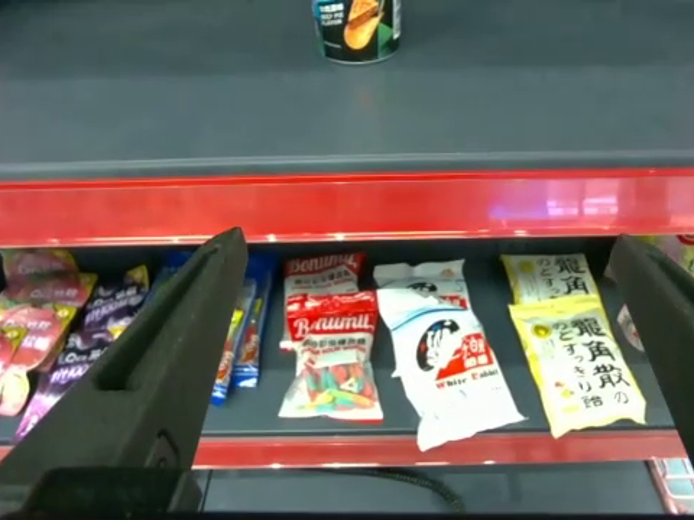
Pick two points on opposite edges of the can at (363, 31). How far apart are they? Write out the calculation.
Physical size ≈ 5.4 cm
Edges: (318, 31), (399, 31)
Size in pixels = 399 - 318 = 81 px
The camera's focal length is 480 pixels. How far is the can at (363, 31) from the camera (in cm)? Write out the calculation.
Distance from the camera = focal length * physical size / size in pixels = 480 * 5.4 / 81 = 32.0 cm
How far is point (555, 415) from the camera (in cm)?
51.3
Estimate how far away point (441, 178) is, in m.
0.242
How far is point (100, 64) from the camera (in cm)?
33.0
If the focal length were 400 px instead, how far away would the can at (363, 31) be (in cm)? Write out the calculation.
Distance from the camera = focal length * physical size / size in pixels = 400 * 5.4 / 81 = 26.7 cm
